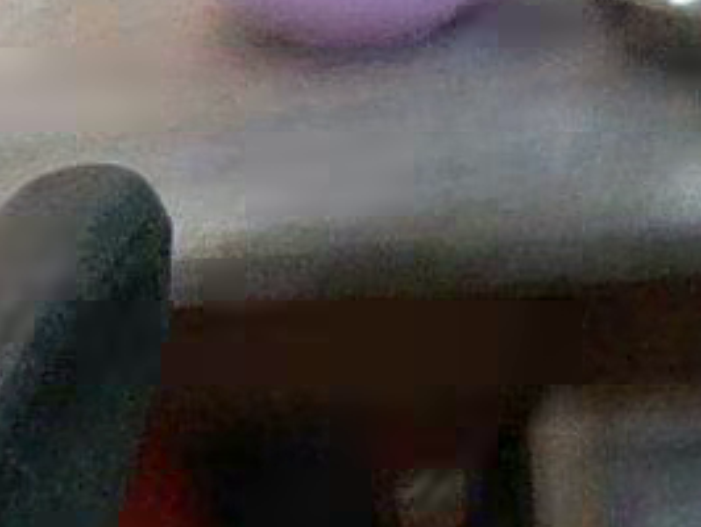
### From where this photo was taken, how far away is the surface at [509, 262]? Answer in mm. Return JSON.
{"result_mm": 247}

### Who is nearer to the camera, the surface at [338, 104] or the surface at [504, 285]? Return JSON.
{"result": "surface at [504, 285]"}

### Please determine how far apart the surface at [509, 262] and the surface at [338, 104] are. Answer in mm. Return JSON.
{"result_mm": 83}

### How much more remote from the camera is the surface at [301, 51] than the surface at [25, 243]? Answer in mm. Return JSON.
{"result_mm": 252}

### Distance from the surface at [256, 46] to the surface at [441, 130]? Answer in mm. Return JSON.
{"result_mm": 87}

### does the surface at [256, 46] sit closer to the lens than the surface at [441, 130] does
Return JSON.
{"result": false}

### dist the surface at [301, 51] to the surface at [25, 243]? Answer in mm. Return JSON.
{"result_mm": 260}

